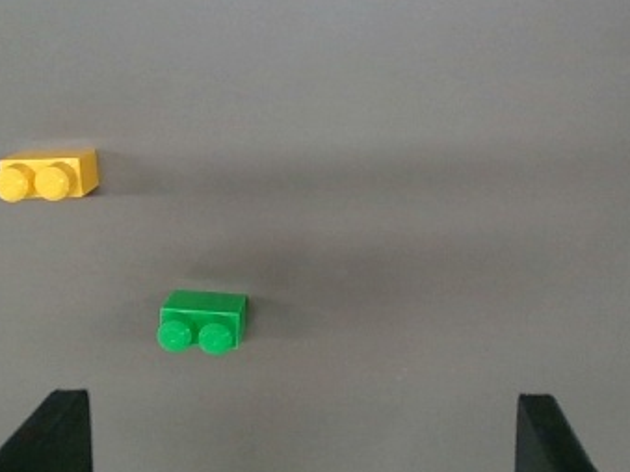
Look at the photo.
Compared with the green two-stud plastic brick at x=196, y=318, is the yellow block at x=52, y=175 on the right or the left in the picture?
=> Left
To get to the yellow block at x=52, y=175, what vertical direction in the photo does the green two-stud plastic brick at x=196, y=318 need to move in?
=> Up
